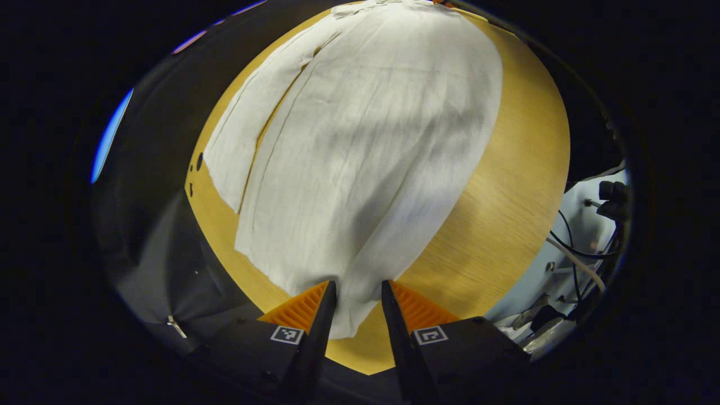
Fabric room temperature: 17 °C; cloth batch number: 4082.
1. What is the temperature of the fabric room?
The fabric room temperature is 17 °C.
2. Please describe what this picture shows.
A gripper with two dark fingers and orange ridged parts reaches toward a white cloth spread over a yellowish wooden surface, seen through a wide-angle lens.
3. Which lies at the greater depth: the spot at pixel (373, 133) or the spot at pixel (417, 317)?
the spot at pixel (373, 133)
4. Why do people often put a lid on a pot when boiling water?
A lid keeps heat in, so the water boils faster.
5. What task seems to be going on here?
Handling or folding cloth
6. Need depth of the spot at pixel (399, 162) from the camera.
138 mm
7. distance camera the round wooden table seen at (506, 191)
110 mm
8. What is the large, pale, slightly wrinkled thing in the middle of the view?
It is a piece of white cloth.
